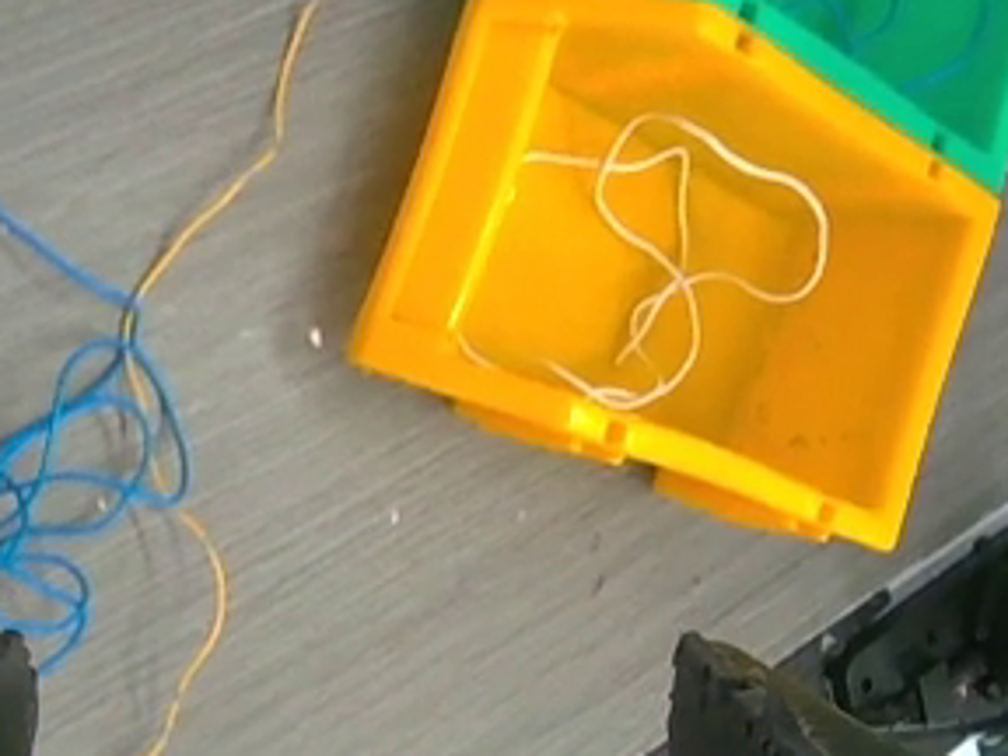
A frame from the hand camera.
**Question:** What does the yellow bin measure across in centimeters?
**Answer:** 12.3cm

